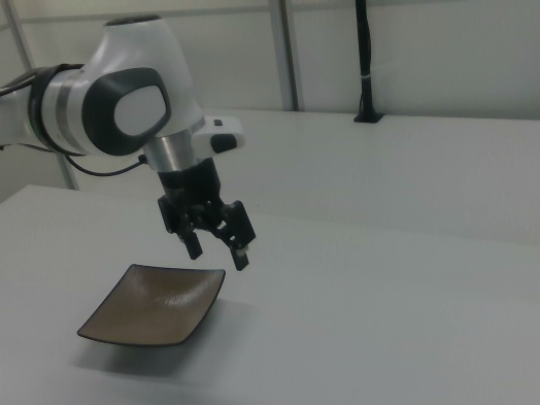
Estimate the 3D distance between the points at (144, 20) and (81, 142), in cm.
15.7
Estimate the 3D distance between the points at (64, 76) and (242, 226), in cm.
28.2
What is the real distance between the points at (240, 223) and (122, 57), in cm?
25.4
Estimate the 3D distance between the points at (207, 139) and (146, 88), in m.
0.11
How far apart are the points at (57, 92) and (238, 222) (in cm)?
27.0
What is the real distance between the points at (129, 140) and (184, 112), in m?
0.10
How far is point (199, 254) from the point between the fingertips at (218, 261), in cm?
4.3
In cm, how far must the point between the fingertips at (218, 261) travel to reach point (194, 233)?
5.7
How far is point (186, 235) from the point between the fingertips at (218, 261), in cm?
6.1
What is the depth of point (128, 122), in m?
0.68
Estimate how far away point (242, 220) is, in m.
0.83
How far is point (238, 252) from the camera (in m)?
0.86
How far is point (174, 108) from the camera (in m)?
0.75
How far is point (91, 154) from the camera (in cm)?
70.3
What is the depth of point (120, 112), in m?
0.67
